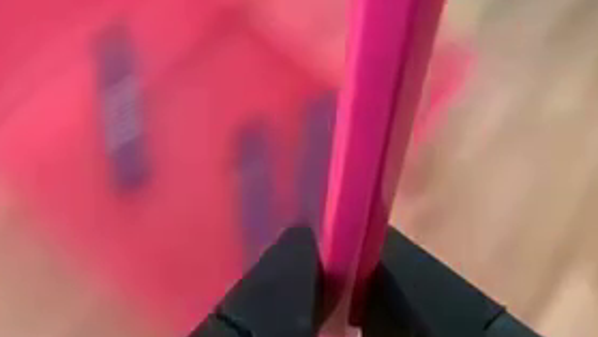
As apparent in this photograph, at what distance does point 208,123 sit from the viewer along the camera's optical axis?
1.144 ft

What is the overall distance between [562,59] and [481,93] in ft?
0.245

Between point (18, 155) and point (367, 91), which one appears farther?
point (18, 155)

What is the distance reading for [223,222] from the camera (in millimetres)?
330

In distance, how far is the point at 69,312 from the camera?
0.963 ft

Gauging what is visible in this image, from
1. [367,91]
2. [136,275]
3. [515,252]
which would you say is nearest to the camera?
[367,91]

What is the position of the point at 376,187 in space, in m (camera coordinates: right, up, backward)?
(0.008, -0.002, -0.077)

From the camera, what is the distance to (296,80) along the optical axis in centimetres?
37.6

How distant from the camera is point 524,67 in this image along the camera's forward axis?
0.435 meters

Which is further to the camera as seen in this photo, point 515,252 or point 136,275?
point 515,252

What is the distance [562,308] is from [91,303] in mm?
238

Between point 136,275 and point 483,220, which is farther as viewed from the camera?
point 483,220

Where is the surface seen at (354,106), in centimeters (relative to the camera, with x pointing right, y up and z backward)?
(0.5, 0.6, -6.9)

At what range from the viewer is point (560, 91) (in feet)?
1.427

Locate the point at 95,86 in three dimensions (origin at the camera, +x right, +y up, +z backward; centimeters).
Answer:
(-10.0, 4.0, -33.8)

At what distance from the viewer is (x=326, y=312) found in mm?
95

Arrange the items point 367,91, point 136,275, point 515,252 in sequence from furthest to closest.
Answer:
point 515,252, point 136,275, point 367,91

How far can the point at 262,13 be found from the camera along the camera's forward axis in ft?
1.271

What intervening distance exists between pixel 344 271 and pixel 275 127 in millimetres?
271

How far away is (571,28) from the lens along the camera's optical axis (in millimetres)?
462

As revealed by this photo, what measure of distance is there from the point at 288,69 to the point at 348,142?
12.15 inches

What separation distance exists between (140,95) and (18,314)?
0.118 metres

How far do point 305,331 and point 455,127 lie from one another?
1.114ft
